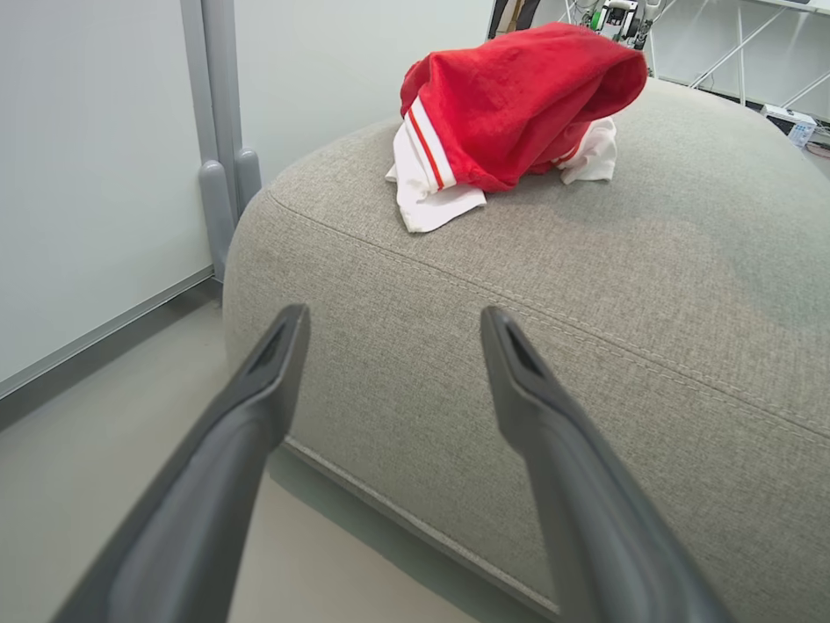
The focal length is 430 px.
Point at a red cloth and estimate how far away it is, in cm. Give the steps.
Pixel: (516, 92)
Endpoints: (418, 134), (646, 76)
Size in pixels = √((646 − 418)² + (134 − 76)²) = 235 px
Real size ≈ 13.6 cm
Distance = focal length × real size ÷ size in pixels = 430 × 13.6 ÷ 235 = 24.9 cm
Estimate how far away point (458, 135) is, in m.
0.288
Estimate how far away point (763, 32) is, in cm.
224.3
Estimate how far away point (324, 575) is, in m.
0.406
